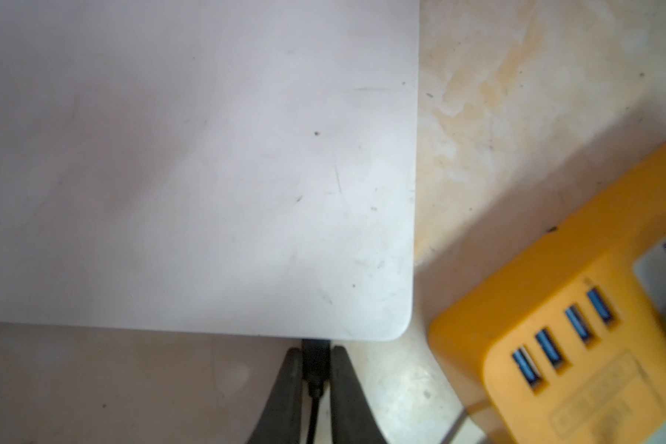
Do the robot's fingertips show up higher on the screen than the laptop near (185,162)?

no

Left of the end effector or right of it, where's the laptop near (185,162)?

left

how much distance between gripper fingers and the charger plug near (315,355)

0.006 metres

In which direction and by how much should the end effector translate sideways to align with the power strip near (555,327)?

right 0.075 metres

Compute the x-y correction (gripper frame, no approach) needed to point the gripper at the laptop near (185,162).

left 0.046 metres, up 0.065 metres

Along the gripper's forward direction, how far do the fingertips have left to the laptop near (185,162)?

0.026 metres

